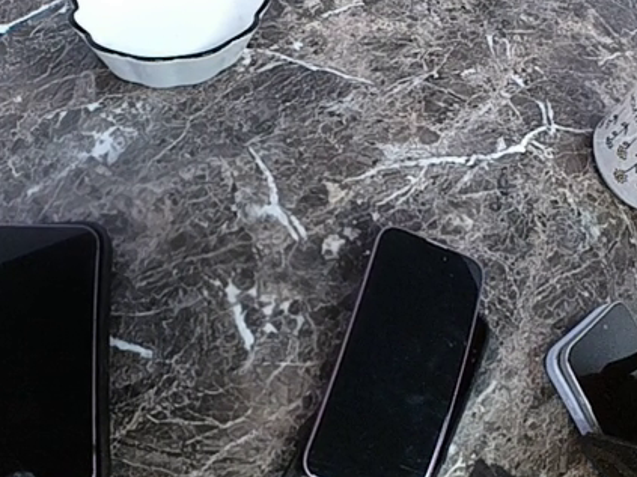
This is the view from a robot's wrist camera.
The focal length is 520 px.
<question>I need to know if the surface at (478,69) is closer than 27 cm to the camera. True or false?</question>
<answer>false</answer>
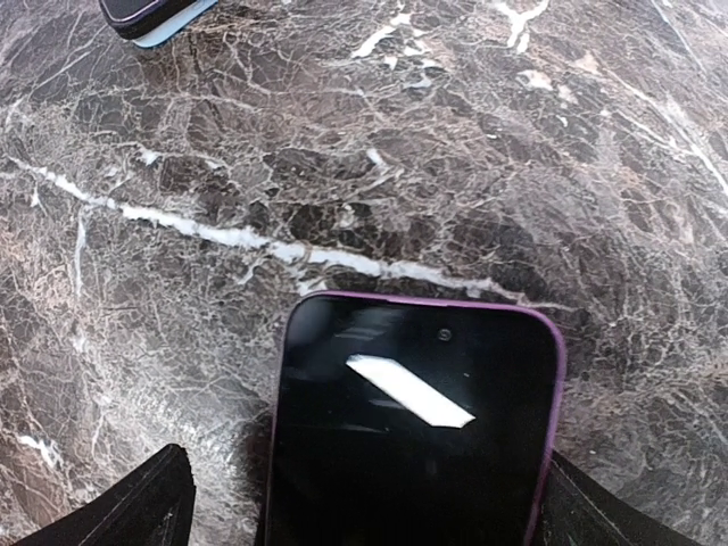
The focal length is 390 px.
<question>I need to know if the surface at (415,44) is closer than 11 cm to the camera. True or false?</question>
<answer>false</answer>
